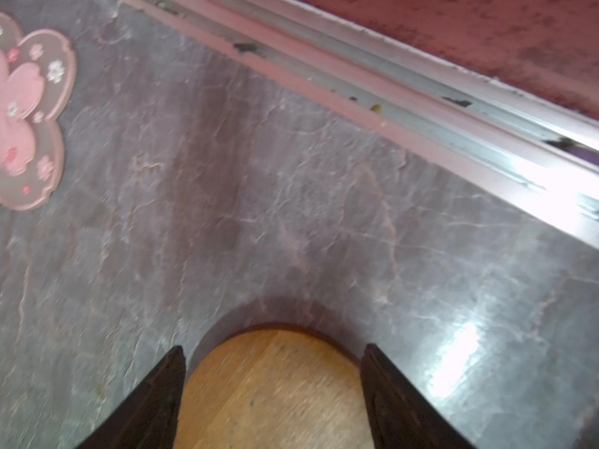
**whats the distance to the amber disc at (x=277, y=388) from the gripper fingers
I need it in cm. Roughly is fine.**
4

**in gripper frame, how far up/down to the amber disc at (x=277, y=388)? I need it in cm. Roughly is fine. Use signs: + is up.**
-3

